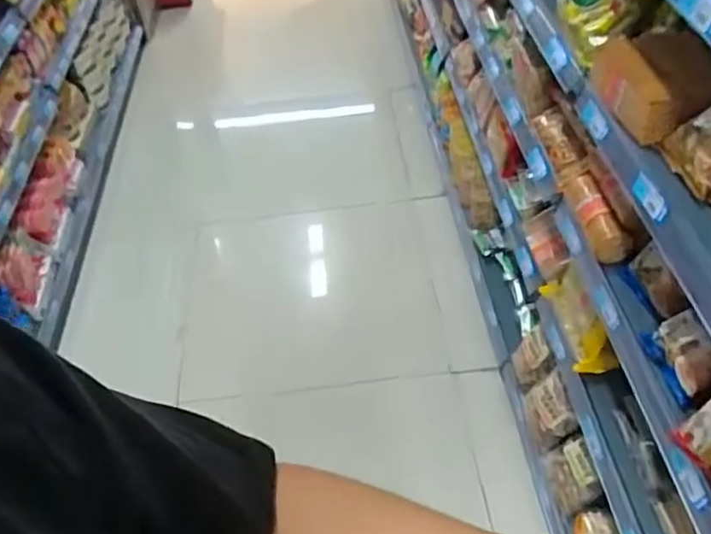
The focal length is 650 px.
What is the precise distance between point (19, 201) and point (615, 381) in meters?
1.94

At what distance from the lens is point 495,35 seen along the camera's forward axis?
69.55 inches

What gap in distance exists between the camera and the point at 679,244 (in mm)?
977

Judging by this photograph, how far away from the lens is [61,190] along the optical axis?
240.0 centimetres

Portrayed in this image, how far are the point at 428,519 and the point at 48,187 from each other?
7.785ft

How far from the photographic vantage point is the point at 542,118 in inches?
58.61

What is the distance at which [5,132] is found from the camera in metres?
2.20

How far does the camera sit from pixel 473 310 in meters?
2.02

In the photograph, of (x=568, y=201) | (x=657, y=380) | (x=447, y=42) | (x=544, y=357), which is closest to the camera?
(x=657, y=380)

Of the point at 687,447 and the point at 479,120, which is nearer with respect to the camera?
the point at 687,447

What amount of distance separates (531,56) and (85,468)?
1.39 metres

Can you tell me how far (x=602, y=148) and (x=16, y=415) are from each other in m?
1.06

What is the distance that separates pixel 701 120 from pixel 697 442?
0.45 m

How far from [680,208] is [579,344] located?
45.6cm

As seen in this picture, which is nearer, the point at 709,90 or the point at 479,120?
the point at 709,90

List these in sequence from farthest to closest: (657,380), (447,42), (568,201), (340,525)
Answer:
(447,42), (568,201), (657,380), (340,525)

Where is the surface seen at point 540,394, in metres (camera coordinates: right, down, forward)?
(0.448, 0.310, 1.551)

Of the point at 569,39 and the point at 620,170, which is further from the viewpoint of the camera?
the point at 569,39

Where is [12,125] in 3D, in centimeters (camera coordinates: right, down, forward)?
(-115.3, -47.1, 220.9)

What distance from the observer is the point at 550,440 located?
1505 millimetres

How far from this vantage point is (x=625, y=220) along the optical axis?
113.3 centimetres

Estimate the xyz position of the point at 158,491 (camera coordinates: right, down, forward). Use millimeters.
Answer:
(-87, 99, 278)

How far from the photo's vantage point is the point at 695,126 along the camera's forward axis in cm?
93.7
